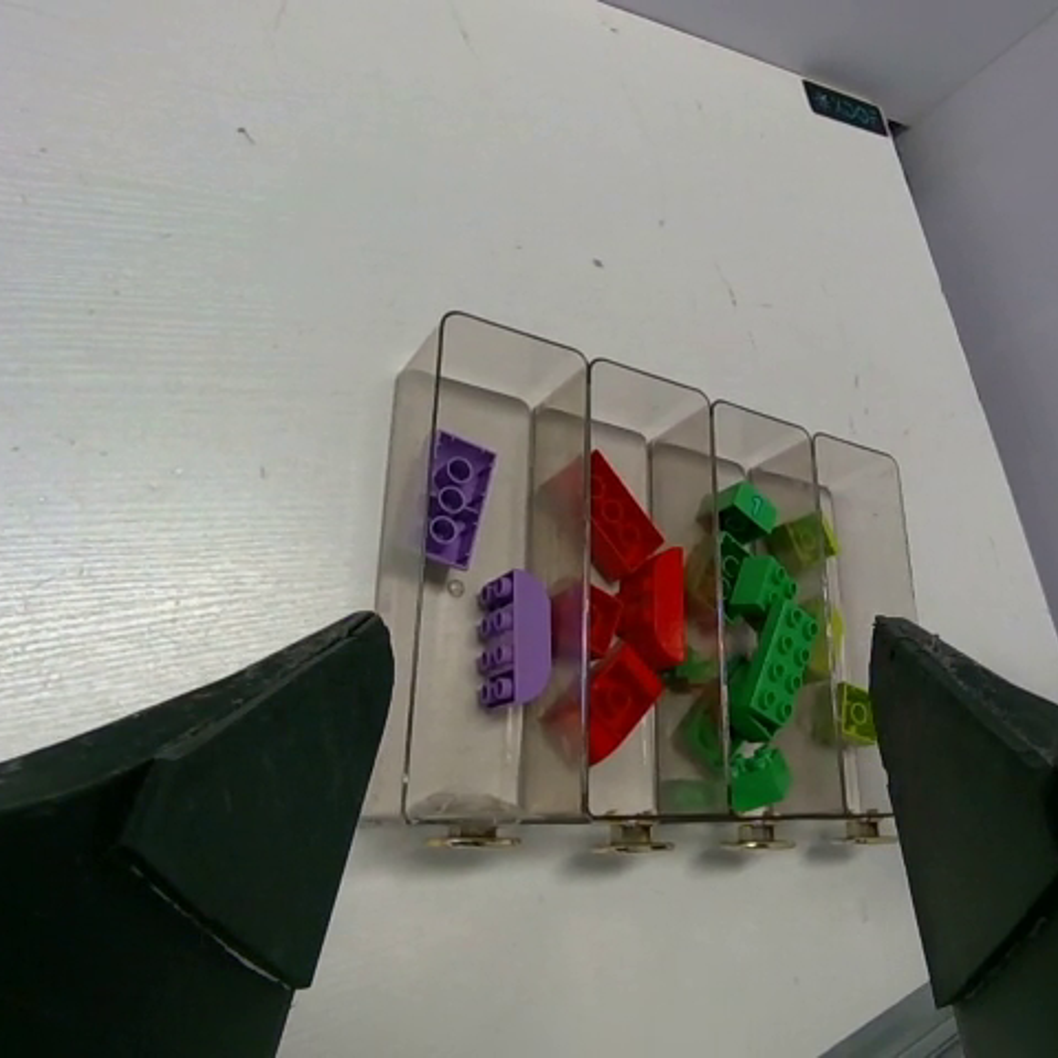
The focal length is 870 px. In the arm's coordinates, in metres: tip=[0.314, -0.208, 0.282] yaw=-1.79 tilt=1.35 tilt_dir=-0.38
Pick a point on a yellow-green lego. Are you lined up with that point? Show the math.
Yellow-green lego: pixel (803, 541)
Where the gripper would land, going straight down: (250, 790)
Error right in the image ≈ 0.272 m
Error up in the image ≈ 0.163 m
Image right, in the arm's axes = (cos(yaw), sin(yaw)) = (cos(-1.79), sin(-1.79)) = (-0.217, -0.976)
Image up, in the arm's axes = (-sin(yaw), cos(yaw)) = (0.976, -0.217)
Move = error right × image right + error up × image up = 0.272 × (-0.217, -0.976) + 0.163 × (0.976, -0.217) = (0.100, -0.301) m
New position = tip + move = (0.314, -0.208) + (0.100, -0.301) = (0.414, -0.509) m
Length of the move = √(0.100² + (-0.301)²) = 0.317 m
Lined up (within 0.02 m)? 0.317 ≥ 0.02, so no
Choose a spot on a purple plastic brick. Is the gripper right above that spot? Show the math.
Purple plastic brick: pixel (514, 627)
Where the gripper would land, going straight down: (250, 790)
Error right in the image ≈ 0.093 m
Error up in the image ≈ 0.078 m
Image right, in the arm's axes = (cos(yaw), sin(yaw)) = (cos(-1.79), sin(-1.79)) = (-0.217, -0.976)
Image up, in the arm's axes = (-sin(yaw), cos(yaw)) = (0.976, -0.217)
Move = error right × image right + error up × image up = 0.093 × (-0.217, -0.976) + 0.078 × (0.976, -0.217) = (0.056, -0.108) m
New position = tip + move = (0.314, -0.208) + (0.056, -0.108) = (0.370, -0.316) m
Length of the move = √(0.056² + (-0.108)²) = 0.122 m
Lined up (within 0.02 m)? 0.122 ≥ 0.02, so no
